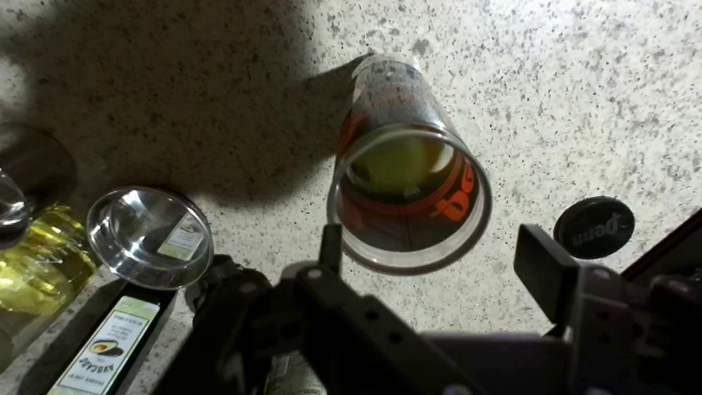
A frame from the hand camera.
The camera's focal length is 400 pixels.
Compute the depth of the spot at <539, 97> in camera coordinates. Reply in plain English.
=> Approximately 37.1 cm.
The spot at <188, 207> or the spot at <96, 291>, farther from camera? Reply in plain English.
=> The spot at <96, 291> sits farther back.
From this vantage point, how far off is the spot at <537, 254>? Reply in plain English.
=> It's 14.4 cm away.
